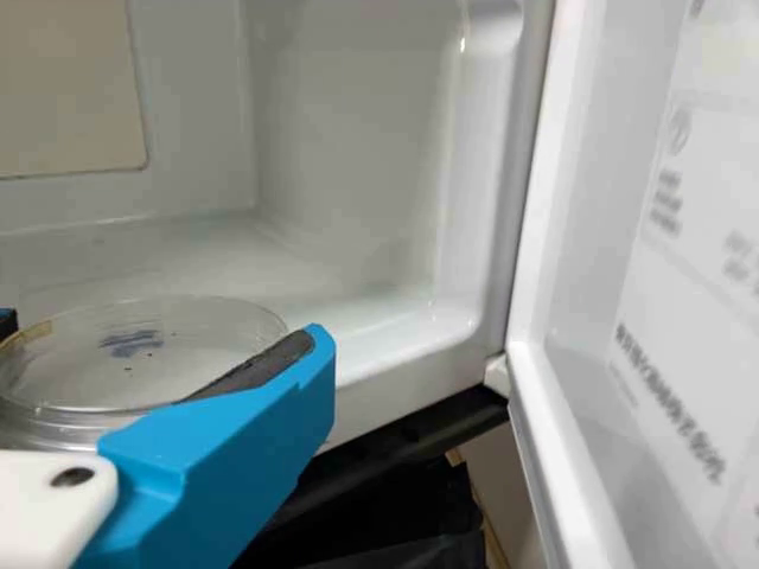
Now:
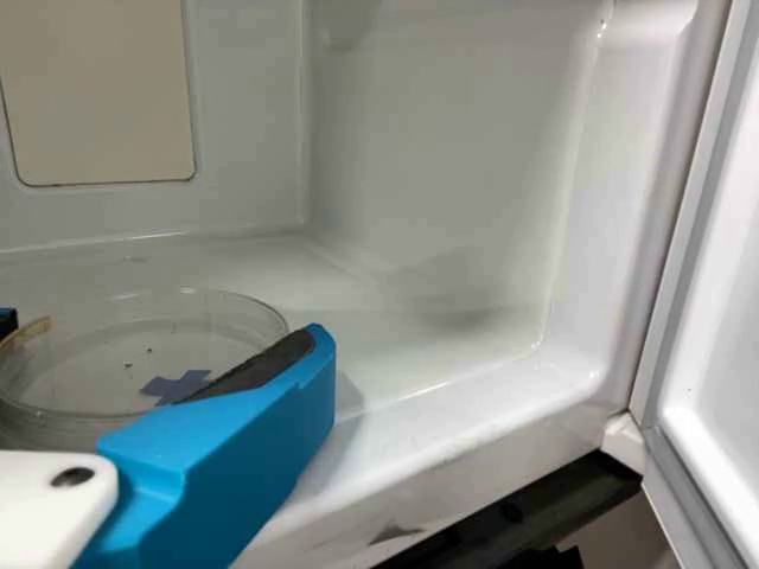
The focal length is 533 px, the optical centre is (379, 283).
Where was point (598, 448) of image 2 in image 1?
[481, 382]
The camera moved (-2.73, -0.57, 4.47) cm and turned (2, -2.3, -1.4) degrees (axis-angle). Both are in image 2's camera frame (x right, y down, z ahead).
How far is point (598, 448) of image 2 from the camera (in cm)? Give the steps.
Match in image 1: (481, 382)
Lens distortion: small
Corrected for the turn = (481, 382) rotated by (-2, 2.3, 1.4) degrees = (501, 405)
Shift in x = 501 - 598 = -97 px
Pixels from centre = 501 - 379 = 122 px
Depth = (focal length · move right - pixels from centre · move ahead) / shift = (533 · (-2.73) - 122 · 4.47) / (-97) = (-1455.09 - 545.34) / (-97) = -2000.43 / (-97) = 20.6 cm
